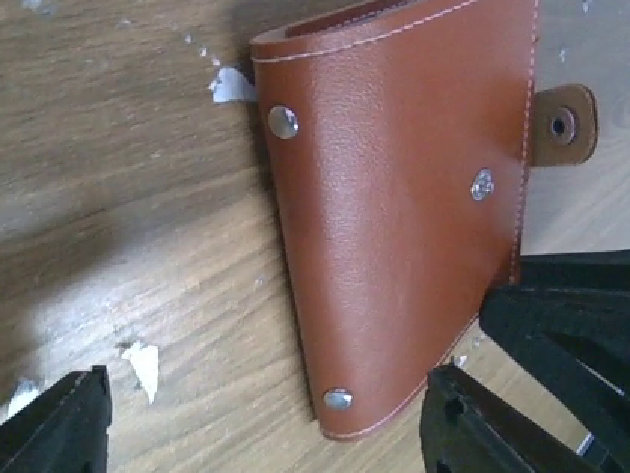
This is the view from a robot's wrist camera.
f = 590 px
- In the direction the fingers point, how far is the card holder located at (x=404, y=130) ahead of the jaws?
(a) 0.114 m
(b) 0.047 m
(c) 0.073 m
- b
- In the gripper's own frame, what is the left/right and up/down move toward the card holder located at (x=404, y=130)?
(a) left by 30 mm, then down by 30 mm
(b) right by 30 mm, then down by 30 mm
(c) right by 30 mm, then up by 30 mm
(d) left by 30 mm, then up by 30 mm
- c
